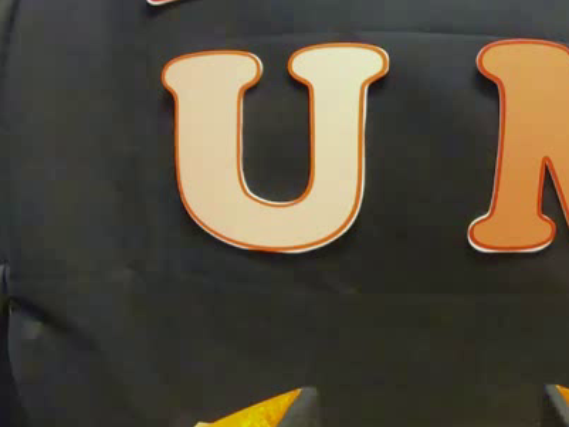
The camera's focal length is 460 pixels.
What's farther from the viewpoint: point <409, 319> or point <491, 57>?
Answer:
point <409, 319>
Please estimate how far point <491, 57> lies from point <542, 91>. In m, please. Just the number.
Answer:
0.073
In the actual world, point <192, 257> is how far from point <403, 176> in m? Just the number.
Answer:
0.278
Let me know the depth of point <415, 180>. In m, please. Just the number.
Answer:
0.482
